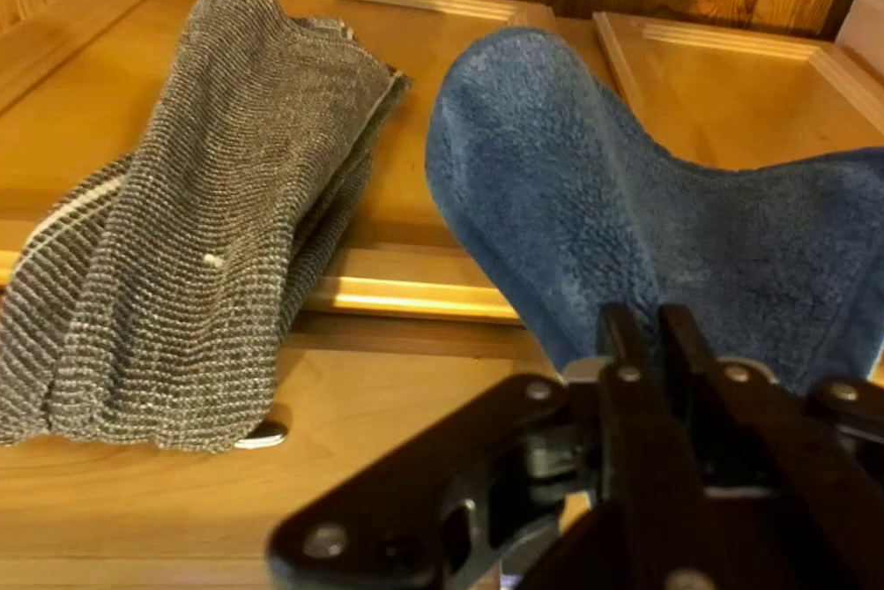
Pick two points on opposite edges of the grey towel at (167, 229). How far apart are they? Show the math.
Actual size ≈ 12.4 cm
Opposite edges: (74, 189), (310, 291)
Size in the image = sqrt((310 - 74)^2 + (291 - 189)^2) = 257 px
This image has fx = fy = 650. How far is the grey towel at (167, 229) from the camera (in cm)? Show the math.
Depth = focal length * actual size / size in the image = 650 * 12.4 / 257 = 31.4 cm
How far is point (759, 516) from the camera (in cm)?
9.2
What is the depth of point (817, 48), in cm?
78.2
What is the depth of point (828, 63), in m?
0.755
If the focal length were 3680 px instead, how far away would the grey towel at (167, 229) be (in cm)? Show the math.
Depth = focal length * actual size / size in the image = 3680 * 12.4 / 257 = 177.6 cm
